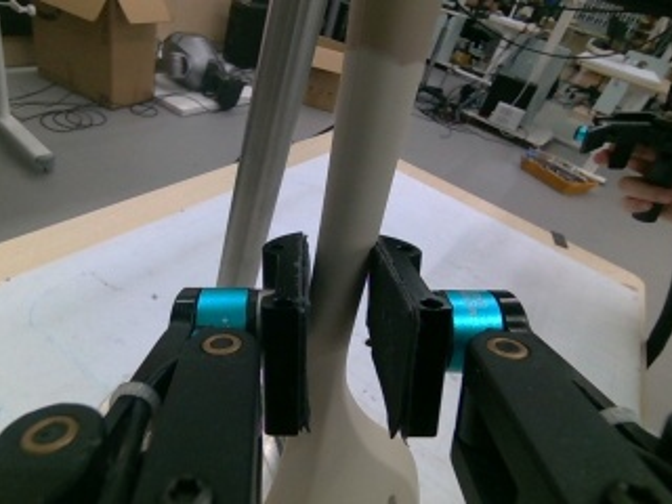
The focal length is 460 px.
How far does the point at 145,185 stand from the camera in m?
1.69

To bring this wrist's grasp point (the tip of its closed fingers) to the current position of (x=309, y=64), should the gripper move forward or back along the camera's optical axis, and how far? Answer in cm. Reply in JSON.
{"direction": "forward", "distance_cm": 4.8}

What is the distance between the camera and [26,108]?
1.90 metres

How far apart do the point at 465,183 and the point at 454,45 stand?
234.7cm

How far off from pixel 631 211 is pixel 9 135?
6.295 feet

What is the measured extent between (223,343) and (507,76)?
4011 millimetres

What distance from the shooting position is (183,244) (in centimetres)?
47.0

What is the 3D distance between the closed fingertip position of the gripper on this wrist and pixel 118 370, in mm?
282

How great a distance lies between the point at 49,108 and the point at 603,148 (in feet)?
7.28

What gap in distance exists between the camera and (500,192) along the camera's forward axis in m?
2.71

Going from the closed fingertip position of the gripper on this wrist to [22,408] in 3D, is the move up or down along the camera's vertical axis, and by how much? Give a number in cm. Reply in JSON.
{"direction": "down", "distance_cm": 9.7}

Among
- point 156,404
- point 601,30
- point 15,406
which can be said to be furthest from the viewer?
point 601,30

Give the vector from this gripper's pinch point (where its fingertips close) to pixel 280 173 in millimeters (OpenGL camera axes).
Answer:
(-22, 39, -69)

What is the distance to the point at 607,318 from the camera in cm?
60.7

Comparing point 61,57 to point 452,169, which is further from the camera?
point 452,169

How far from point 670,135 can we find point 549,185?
2.78 metres

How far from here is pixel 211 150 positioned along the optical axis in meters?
2.07

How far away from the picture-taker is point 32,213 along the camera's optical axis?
4.513 ft

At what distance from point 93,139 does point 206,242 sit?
66.80 inches

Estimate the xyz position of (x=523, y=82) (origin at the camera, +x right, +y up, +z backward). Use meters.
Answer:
(1.399, 1.271, -3.551)

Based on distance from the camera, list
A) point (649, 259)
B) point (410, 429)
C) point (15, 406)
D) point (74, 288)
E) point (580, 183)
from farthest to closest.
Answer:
point (580, 183), point (649, 259), point (74, 288), point (15, 406), point (410, 429)

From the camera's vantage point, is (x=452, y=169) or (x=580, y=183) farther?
(x=580, y=183)

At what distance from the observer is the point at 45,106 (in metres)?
1.96

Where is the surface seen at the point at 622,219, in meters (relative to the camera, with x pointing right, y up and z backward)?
(1.720, 0.197, -2.908)

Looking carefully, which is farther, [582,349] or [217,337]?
[582,349]

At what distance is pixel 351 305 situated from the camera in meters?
0.10

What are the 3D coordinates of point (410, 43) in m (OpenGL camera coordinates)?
(0.013, 0.037, -0.081)
